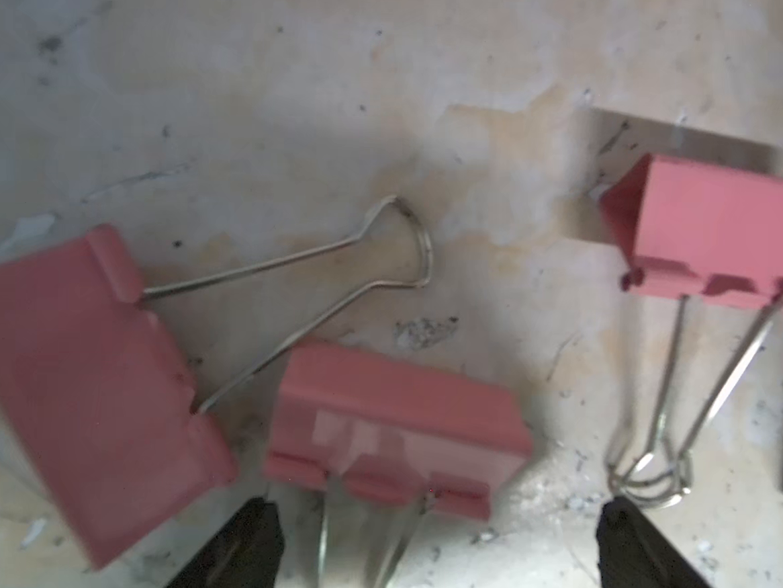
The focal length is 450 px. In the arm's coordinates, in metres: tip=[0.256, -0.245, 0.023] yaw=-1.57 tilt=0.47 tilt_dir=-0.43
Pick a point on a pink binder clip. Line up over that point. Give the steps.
Pink binder clip: at (79, 360)
Going straight down, the gripper lands at: (444, 508)
Gap right in the picture: about -0.065 m
Gap up in the picture: about 0.035 m
Picture right, in the arm's axes = (cos(yaw), sin(yaw)) = (cos(-1.57), sin(-1.57)) = (0.001, -1.000)
Picture up, in the arm's axes = (-sin(yaw), cos(yaw)) = (1.000, 0.001)
Move = gap right * picture right + gap up * picture up = -0.065 * (0.001, -1.000) + 0.035 * (1.000, 0.001) = (0.035, 0.065) m
Target = tip + move = (0.256, -0.245) + (0.035, 0.065) = (0.291, -0.180) m
Length of the move = sqrt(0.035^2 + 0.065^2) = 0.074 m
Lined up already (within 0.02 m)? 0.074 >= 0.02, so no
